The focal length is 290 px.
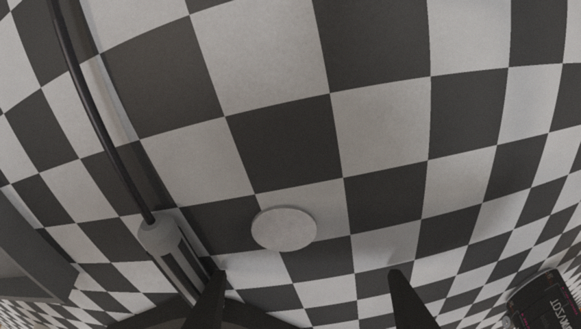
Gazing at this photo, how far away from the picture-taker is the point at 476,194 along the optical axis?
9.7 centimetres

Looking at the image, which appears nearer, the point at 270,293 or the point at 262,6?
the point at 262,6

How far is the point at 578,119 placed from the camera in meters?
0.076

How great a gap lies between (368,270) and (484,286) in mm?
102

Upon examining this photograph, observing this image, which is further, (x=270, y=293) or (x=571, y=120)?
(x=270, y=293)

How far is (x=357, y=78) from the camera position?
0.232ft

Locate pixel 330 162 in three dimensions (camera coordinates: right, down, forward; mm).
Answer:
(12, -1, 86)

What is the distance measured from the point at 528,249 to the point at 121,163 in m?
0.208

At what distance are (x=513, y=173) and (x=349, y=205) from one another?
0.070 meters

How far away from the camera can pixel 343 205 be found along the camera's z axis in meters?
0.097

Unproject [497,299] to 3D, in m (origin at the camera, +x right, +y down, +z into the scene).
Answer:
(0.163, 0.107, 0.168)

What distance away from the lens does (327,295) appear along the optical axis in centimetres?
13.4

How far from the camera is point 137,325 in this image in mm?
145

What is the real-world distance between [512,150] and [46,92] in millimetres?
163

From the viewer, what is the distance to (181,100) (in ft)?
0.239

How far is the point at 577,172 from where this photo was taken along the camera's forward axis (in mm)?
94

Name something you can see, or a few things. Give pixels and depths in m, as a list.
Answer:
- coin (283, 228): 0.100 m
- screwdriver (155, 226): 0.087 m
